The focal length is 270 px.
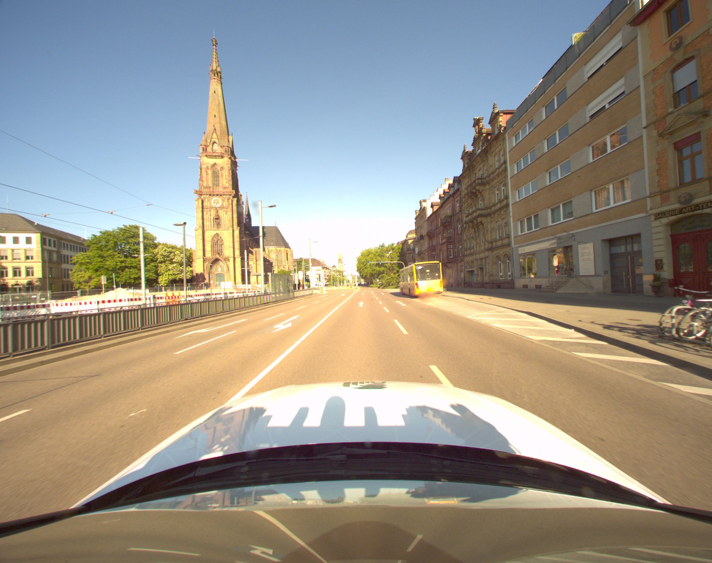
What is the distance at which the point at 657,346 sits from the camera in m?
5.03

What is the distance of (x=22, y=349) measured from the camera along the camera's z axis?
6.52 meters

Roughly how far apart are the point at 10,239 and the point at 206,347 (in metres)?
110

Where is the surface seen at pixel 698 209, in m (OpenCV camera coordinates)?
(15.73, -3.22, 12.41)

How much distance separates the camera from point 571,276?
20.9 metres

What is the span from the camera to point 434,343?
6521mm

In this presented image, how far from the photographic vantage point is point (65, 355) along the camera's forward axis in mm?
6995

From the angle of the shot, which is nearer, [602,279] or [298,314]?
[298,314]

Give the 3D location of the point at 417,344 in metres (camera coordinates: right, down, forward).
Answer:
(1.39, 1.56, 6.56)

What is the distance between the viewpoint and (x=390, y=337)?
24.5 feet

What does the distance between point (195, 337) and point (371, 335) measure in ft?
20.4

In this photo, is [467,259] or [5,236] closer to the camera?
[467,259]

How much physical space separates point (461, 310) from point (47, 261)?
112771 millimetres

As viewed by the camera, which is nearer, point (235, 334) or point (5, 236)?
point (235, 334)

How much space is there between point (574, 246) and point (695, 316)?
58.3 ft

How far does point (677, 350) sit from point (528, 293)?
678 inches

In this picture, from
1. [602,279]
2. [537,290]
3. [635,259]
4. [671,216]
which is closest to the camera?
[671,216]

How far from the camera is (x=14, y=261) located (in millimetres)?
71269

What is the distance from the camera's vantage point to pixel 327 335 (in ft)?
26.0

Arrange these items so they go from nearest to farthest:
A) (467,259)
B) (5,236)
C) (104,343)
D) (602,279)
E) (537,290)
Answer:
1. (104,343)
2. (602,279)
3. (537,290)
4. (467,259)
5. (5,236)

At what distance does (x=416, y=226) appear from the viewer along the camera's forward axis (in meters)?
76.7

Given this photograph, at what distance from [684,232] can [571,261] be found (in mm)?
7764

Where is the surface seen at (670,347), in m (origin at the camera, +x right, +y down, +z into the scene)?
(5.70, 1.23, 4.91)
